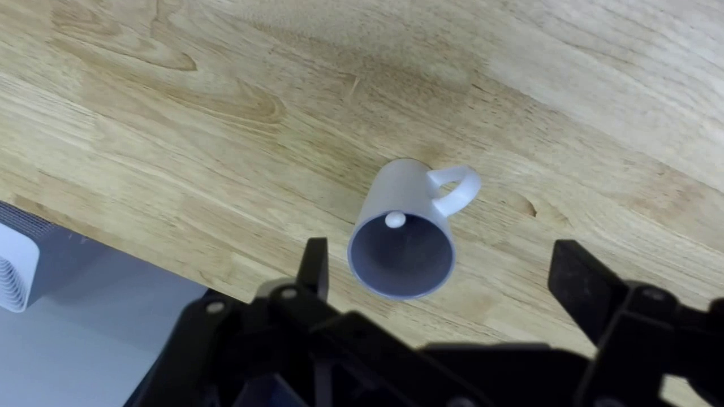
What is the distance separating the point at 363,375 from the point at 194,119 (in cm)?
41.2

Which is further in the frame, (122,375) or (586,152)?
(122,375)

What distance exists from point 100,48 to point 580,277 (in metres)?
0.466

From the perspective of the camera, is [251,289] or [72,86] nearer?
[72,86]

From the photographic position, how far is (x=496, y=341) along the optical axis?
0.518m

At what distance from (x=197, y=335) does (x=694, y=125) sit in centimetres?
44.6

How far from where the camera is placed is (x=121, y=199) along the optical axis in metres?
0.492

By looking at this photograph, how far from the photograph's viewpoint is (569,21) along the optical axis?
1.143ft

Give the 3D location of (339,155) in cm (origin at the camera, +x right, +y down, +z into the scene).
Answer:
(-2.5, -5.2, 42.9)

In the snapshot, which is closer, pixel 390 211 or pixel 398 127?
pixel 390 211

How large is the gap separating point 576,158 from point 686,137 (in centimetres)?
9.4

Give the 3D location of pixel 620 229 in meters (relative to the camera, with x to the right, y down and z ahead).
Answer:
(0.265, 0.024, 0.428)

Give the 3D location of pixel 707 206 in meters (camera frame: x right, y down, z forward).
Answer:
(0.335, 0.001, 0.405)

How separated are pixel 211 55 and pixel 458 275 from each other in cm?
35.0

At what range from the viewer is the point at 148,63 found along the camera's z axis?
1.348ft

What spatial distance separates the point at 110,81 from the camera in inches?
16.72

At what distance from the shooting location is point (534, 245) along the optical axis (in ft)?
1.473

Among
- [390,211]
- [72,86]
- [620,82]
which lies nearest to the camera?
[390,211]

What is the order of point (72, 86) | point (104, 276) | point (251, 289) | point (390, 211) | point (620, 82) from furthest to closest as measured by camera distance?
1. point (104, 276)
2. point (251, 289)
3. point (72, 86)
4. point (620, 82)
5. point (390, 211)

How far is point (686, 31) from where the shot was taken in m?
0.341

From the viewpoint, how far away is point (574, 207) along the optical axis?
0.423 meters

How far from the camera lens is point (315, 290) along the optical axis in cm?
12.5

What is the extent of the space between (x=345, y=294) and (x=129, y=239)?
27.9cm
